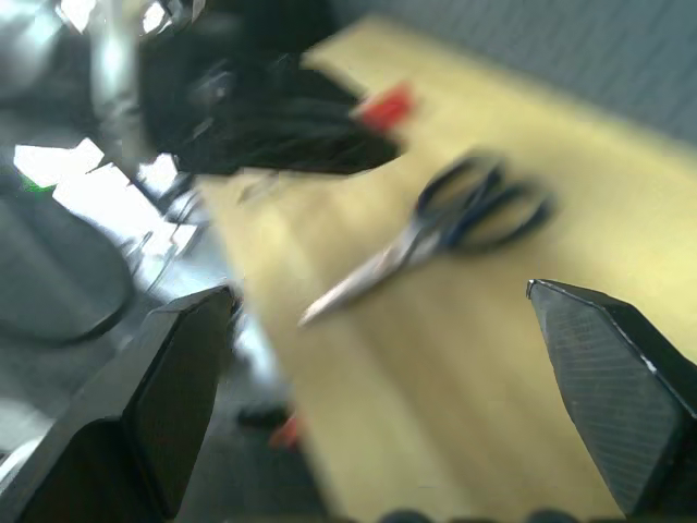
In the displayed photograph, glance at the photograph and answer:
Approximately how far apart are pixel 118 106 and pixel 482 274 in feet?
0.68

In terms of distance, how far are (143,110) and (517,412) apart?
21.4 centimetres

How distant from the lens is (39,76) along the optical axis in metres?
0.17

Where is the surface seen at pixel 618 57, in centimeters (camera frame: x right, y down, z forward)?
(17.4, -13.0, 26.4)

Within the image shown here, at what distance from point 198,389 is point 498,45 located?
14.85 inches

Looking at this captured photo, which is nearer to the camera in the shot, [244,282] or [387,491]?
[387,491]

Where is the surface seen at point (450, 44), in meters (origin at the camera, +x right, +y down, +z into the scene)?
(0.105, -0.214, 0.413)

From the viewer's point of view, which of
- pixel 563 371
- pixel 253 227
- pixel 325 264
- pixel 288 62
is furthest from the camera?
pixel 253 227

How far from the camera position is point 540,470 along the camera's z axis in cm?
18.8

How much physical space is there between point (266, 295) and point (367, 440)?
12.7 centimetres

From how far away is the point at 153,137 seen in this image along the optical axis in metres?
0.17

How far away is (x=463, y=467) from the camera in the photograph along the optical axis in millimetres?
198

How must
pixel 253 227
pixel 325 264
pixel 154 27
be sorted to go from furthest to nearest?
pixel 253 227 > pixel 325 264 > pixel 154 27

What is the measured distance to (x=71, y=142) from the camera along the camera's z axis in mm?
183

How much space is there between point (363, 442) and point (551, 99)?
29.3 centimetres

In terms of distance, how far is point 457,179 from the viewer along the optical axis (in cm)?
31.0

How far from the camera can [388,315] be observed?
260 mm

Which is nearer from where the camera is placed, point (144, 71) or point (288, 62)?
point (144, 71)

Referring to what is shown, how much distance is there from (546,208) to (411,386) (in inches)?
5.60

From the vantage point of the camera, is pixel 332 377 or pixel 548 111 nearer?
pixel 332 377

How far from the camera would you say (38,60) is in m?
0.17

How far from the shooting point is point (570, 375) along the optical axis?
87 millimetres

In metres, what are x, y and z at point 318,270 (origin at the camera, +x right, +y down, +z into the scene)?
(-0.017, 0.006, 0.300)
